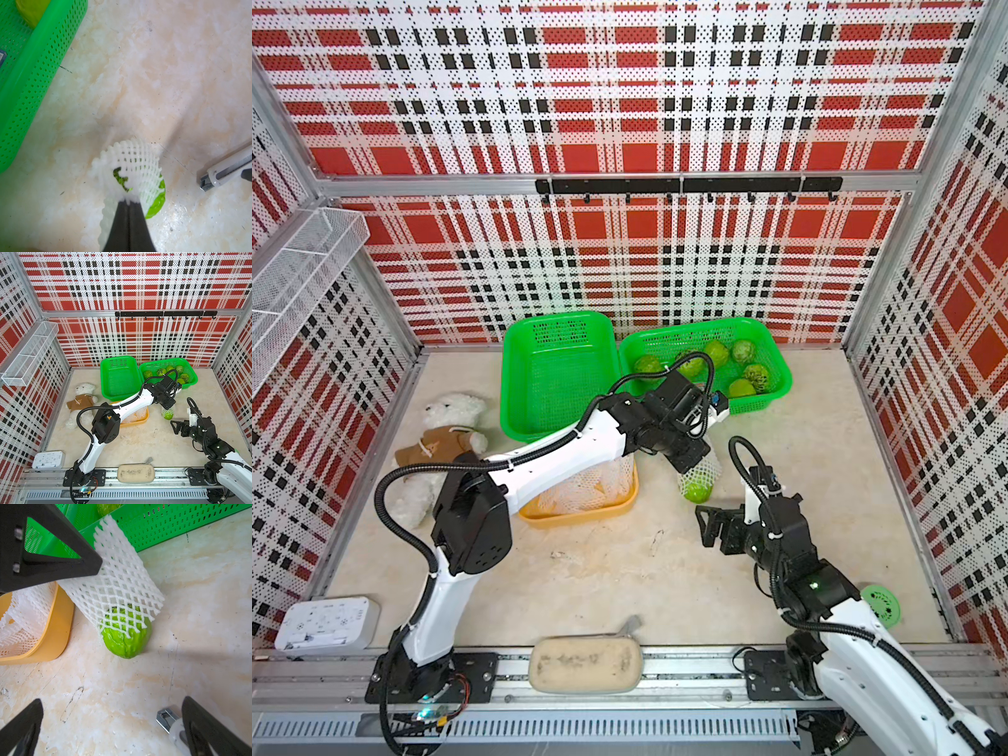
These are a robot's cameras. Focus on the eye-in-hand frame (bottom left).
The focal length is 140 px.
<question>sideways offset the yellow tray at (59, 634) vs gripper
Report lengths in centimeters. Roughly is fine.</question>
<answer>About 9 cm to the left.</answer>
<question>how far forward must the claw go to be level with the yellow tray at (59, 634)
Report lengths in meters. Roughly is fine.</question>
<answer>Approx. 0.16 m.</answer>
